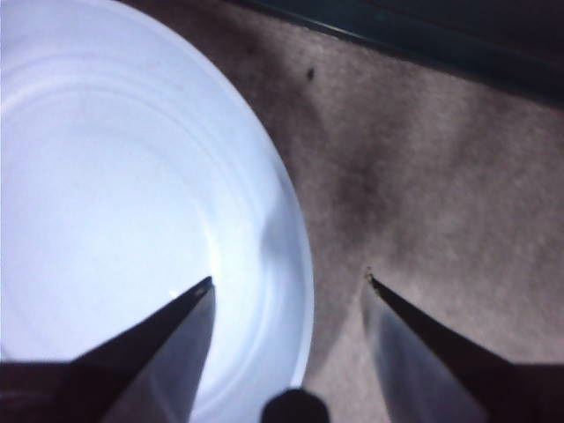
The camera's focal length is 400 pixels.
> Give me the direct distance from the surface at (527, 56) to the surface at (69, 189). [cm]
Approx. 17.8 cm.
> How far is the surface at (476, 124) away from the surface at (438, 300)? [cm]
Approx. 6.3 cm.
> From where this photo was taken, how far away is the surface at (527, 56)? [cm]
Approx. 12.1 cm.
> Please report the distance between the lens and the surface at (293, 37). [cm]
Approx. 14.0 cm.
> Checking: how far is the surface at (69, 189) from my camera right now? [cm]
Approx. 17.1 cm.
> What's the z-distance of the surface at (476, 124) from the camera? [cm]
Approx. 13.1 cm.
